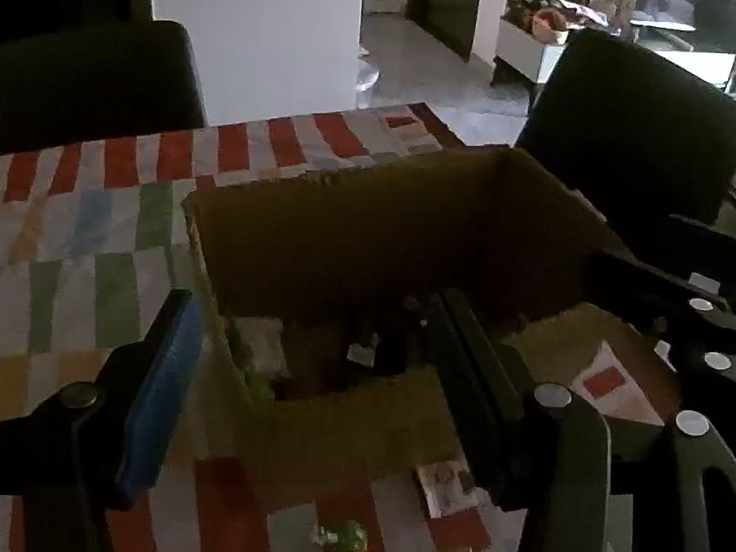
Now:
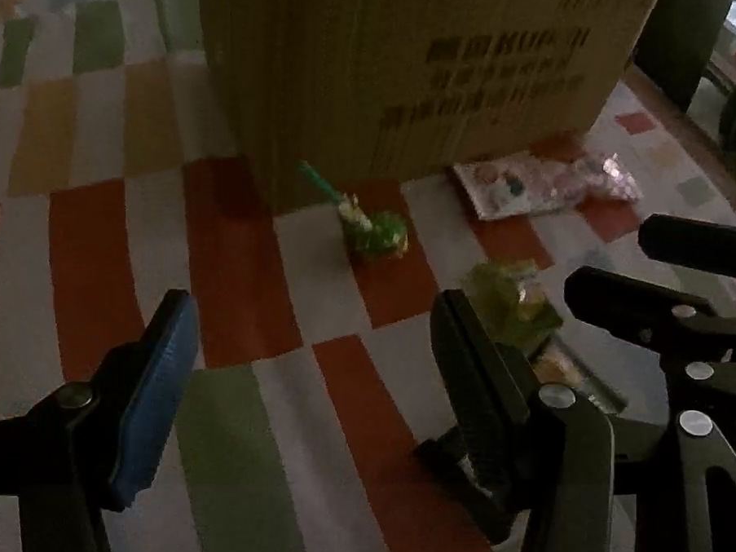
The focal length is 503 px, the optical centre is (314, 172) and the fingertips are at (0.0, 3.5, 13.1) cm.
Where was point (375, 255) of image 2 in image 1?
out of view
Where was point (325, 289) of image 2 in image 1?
out of view
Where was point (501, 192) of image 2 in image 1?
[454, 490]
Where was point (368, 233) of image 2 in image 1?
[335, 543]
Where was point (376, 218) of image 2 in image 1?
[343, 529]
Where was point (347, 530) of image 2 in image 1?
out of view
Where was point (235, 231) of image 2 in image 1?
[235, 524]
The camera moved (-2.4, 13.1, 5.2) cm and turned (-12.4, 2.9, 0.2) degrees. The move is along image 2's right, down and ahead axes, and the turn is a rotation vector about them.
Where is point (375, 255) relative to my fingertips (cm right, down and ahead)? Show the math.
Same point in image 1: out of view, so can't triangulate
Estimated depth ≈ 22.0 cm
Right of the camera = (x - centre x) * depth / focal length = (375 - 314) * 22.0 / 503 = 2.7 cm
Down from the camera = (y - centre y) * depth / focal length = (255 - 172) * 22.0 / 503 = 3.6 cm
From the fingertips = (right, down, depth) - fingertips = (2.7, 3.6, 22.0) - (0.0, 3.5, 13.1) = (2.7, 0.1, 8.9) cm
Between the fingers? no
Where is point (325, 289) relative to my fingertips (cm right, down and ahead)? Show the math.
Same point in image 1: out of view, so can't triangulate
Estimated depth ≈ 22.1 cm
Right of the camera = (x - centre x) * depth / focal length = (325 - 314) * 22.1 / 503 = 0.5 cm
Down from the camera = (y - centre y) * depth / focal length = (289 - 172) * 22.1 / 503 = 5.1 cm
From the fingertips = (right, down, depth) - fingertips = (0.5, 5.1, 22.1) - (0.0, 3.5, 13.1) = (0.5, 1.6, 9.0) cm
Between the fingers? no
